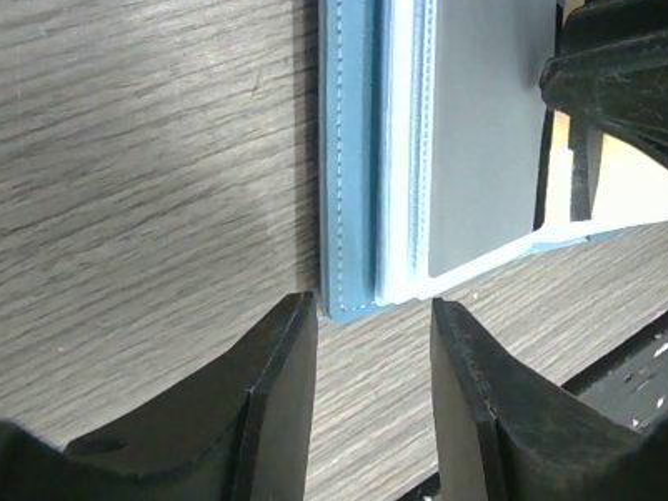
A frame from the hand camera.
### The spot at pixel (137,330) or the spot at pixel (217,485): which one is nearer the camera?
The spot at pixel (217,485).

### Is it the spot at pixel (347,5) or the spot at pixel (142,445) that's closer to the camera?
The spot at pixel (142,445).

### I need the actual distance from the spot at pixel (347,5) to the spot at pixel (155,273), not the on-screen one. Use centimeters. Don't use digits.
Seven centimetres.

